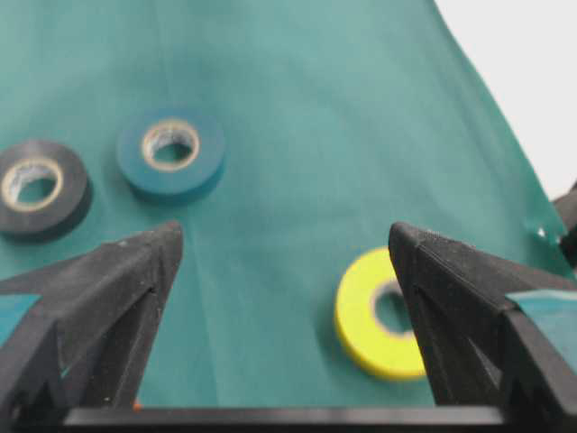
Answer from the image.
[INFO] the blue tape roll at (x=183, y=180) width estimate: 2.8 in
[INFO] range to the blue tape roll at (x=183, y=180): 14.8 in
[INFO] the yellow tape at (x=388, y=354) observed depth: 12.8 in
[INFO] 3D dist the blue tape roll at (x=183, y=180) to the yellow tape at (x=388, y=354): 6.6 in
